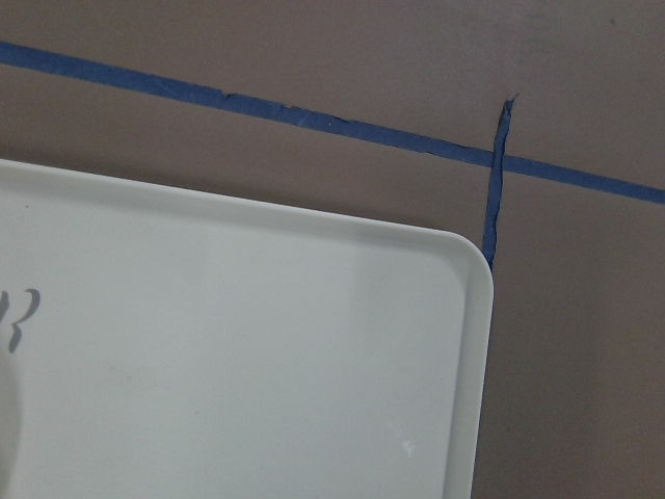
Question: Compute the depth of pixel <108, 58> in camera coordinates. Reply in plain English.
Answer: The camera is separated from pixel <108, 58> by 23 centimeters.

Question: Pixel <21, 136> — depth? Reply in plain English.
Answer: From the viewpoint of this photo, pixel <21, 136> is 22 centimeters away.

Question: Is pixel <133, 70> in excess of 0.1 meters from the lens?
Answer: yes

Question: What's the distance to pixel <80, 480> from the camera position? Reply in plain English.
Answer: Relative to the camera, pixel <80, 480> sits at a depth of 23 centimeters.

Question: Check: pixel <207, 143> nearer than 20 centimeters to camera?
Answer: no

